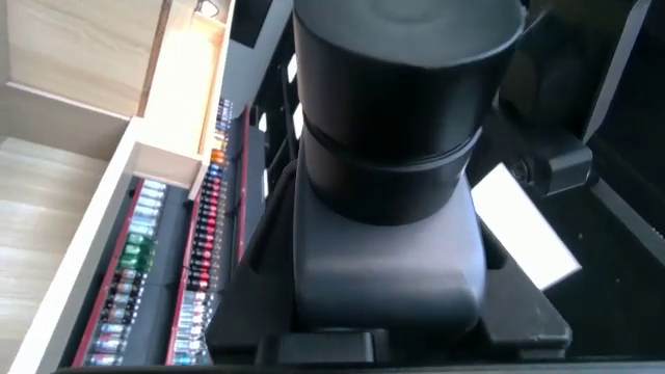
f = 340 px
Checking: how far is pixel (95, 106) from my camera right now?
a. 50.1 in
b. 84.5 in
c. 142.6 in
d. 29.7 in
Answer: d
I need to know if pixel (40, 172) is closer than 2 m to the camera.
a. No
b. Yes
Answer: b
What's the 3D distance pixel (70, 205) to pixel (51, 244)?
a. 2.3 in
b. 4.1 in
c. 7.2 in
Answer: b
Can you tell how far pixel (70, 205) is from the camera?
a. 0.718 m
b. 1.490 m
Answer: a
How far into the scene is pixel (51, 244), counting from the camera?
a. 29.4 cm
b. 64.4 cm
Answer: b
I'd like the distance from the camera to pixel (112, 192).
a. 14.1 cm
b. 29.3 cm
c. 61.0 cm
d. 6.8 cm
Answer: c
